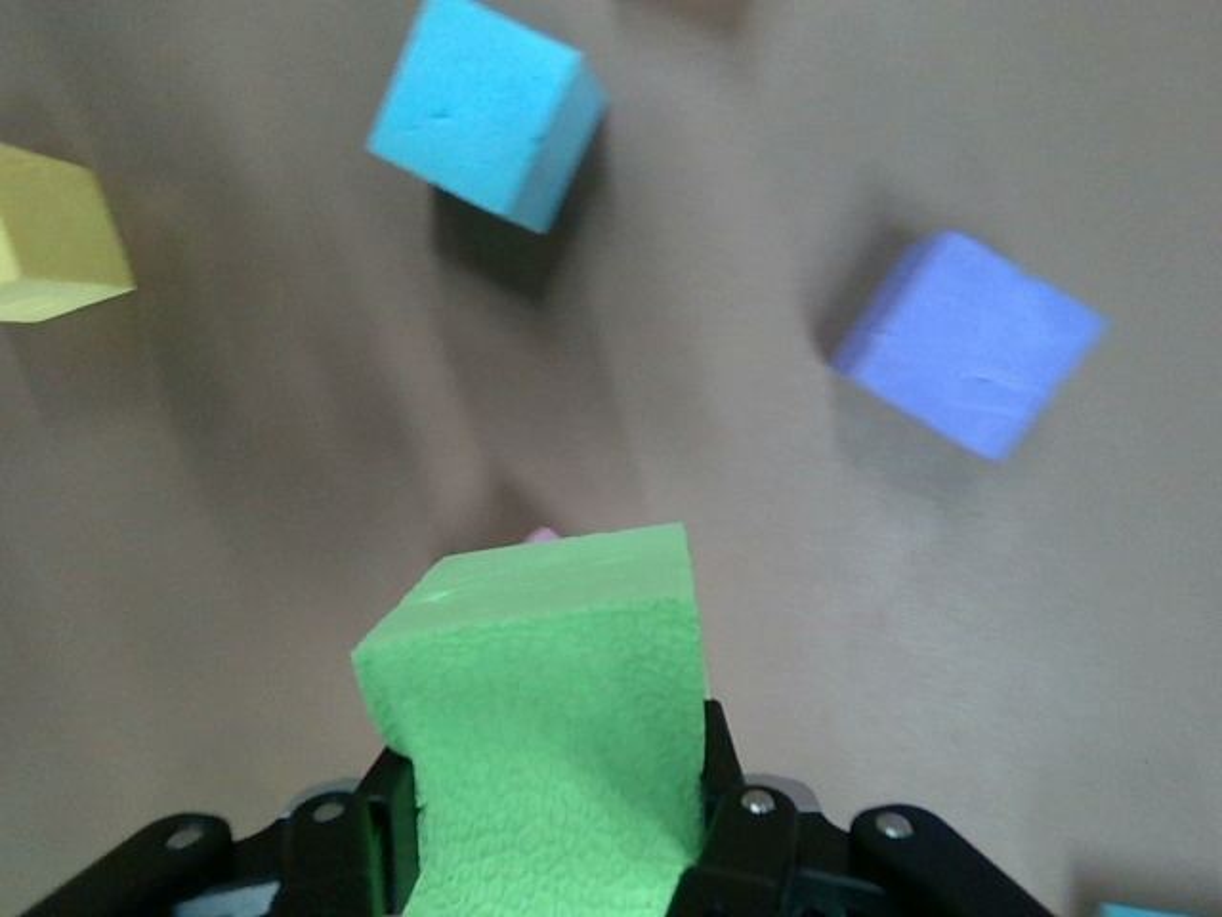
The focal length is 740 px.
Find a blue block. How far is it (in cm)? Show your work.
Location: (493, 106)
Opposite edges: (398, 68), (584, 153)
Apparent size = sqrt((584 - 398)^2 + (153 - 68)^2) = 205 px
Actual size: about 7.9 cm
Depth = focal length * actual size / apparent size = 740 * 7.9 / 205 = 28.5 cm
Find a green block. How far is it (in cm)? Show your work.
Location: (537, 673)
Opposite edges: (404, 755), (702, 715)
Apparent size = sqrt((702 - 404)^2 + (755 - 715)^2) = 301 px
Actual size: about 5.4 cm
Depth = focal length * actual size / apparent size = 740 * 5.4 / 301 = 13.3 cm
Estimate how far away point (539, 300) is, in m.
0.328
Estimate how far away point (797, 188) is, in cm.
30.5
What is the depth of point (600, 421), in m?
0.333
